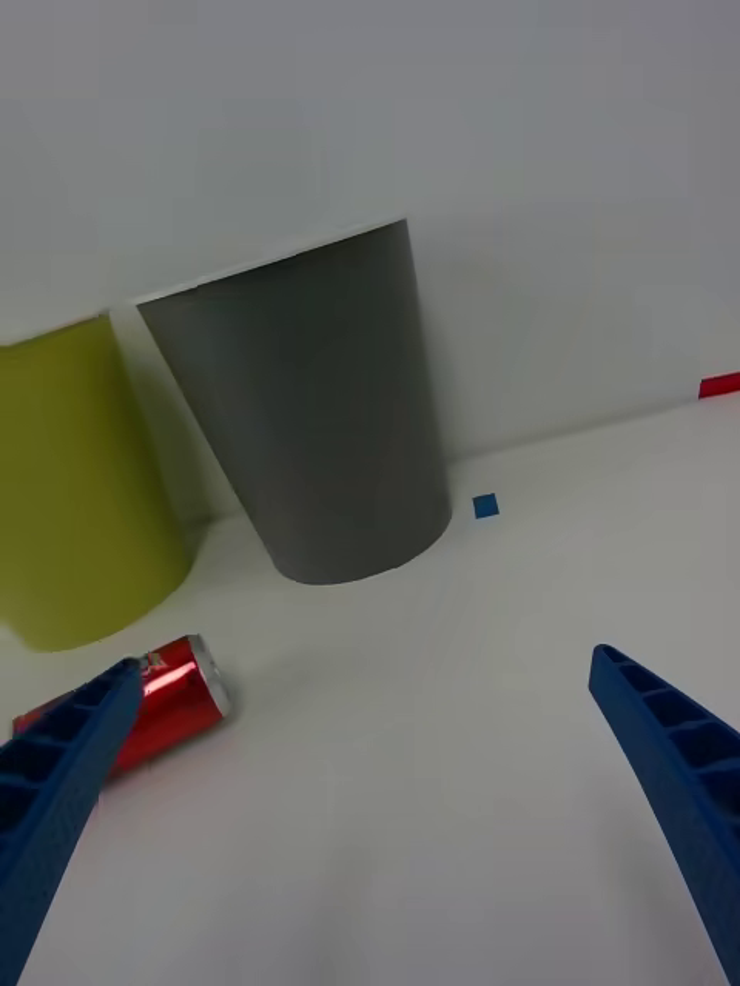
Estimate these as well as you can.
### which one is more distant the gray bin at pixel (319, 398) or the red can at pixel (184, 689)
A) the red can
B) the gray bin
B

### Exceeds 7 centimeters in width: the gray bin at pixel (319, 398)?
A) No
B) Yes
B

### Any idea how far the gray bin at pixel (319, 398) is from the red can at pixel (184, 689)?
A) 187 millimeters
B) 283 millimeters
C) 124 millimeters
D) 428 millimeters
A

